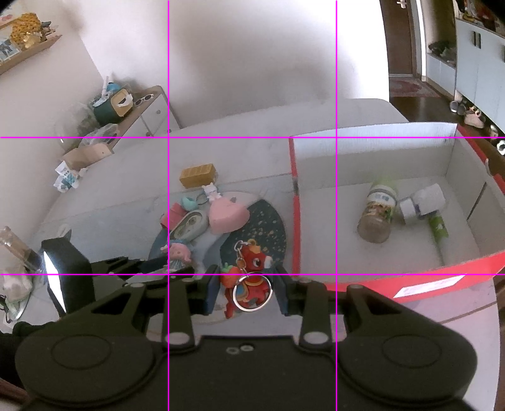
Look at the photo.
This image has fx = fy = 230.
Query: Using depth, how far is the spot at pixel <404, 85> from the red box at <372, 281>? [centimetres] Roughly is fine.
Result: approx. 283 cm
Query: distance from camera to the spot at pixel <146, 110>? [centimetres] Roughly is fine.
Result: approx. 102 cm
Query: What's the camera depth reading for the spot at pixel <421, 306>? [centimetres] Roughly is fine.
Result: approx. 20 cm
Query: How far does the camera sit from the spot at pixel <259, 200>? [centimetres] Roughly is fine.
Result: approx. 39 cm
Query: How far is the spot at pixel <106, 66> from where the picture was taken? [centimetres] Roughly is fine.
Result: approx. 101 cm
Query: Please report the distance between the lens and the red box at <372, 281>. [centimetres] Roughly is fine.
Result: approx. 16 cm
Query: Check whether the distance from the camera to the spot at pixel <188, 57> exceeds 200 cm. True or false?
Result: false
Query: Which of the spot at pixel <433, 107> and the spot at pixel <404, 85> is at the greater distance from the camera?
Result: the spot at pixel <404, 85>
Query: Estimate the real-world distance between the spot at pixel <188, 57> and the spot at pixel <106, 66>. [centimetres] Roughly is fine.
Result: approx. 55 cm
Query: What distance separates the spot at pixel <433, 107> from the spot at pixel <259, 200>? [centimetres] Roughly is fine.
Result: approx. 239 cm
